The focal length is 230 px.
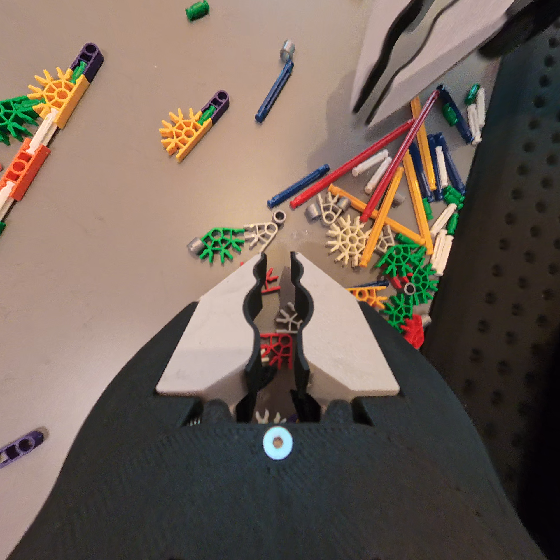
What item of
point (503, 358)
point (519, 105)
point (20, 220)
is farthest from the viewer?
point (519, 105)

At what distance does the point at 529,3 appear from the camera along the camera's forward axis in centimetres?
9.8

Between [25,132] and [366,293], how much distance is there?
242mm

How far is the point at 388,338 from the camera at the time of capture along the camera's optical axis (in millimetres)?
78

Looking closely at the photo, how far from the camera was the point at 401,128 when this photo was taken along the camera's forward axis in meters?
0.189

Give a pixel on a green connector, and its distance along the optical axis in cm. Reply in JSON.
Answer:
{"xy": [223, 242], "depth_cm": 16.3}

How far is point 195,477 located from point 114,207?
16.8 cm

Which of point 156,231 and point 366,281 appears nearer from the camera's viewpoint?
point 156,231

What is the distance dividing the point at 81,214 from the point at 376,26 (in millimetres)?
201

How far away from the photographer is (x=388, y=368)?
0.225 ft

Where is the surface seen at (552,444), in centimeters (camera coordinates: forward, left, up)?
(15.8, -18.3, -11.0)

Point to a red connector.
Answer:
[269,280]

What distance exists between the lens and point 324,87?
188 millimetres

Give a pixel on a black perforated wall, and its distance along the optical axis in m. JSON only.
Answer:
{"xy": [515, 242], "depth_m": 0.178}

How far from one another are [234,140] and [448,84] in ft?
0.650

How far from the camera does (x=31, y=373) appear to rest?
13.9 cm

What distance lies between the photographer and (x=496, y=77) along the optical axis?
8.50 inches

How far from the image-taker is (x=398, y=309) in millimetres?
174

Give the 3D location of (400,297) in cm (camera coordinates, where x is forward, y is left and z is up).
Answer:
(17.6, -9.0, -1.3)

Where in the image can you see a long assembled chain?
(57, 91)

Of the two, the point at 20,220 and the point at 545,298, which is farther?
the point at 545,298
